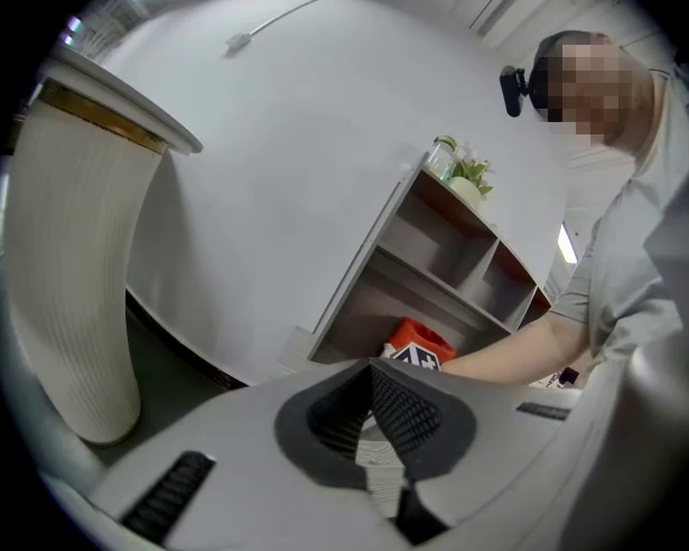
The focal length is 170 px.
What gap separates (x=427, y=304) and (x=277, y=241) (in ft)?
1.706

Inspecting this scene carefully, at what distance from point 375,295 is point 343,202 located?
0.297 m

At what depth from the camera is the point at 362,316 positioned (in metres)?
0.520

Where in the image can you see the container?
(422, 336)

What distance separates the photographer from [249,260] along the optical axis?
49.0 cm

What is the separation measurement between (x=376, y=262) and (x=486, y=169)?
44.8 centimetres

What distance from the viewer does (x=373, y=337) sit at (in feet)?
1.753

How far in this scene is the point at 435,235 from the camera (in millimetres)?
493

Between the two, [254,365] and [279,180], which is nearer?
[279,180]

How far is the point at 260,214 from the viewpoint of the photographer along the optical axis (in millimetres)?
470

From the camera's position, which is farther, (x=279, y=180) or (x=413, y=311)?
(x=413, y=311)

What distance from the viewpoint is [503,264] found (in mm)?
476

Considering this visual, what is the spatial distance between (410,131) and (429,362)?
26.16 inches

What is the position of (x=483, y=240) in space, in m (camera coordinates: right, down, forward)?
(0.430, -0.111, 0.424)

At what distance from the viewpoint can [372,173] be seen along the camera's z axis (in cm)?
46.2

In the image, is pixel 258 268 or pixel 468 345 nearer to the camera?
pixel 258 268

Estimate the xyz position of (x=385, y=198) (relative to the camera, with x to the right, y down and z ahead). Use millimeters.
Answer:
(123, -233, 476)

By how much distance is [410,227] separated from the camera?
0.487 metres
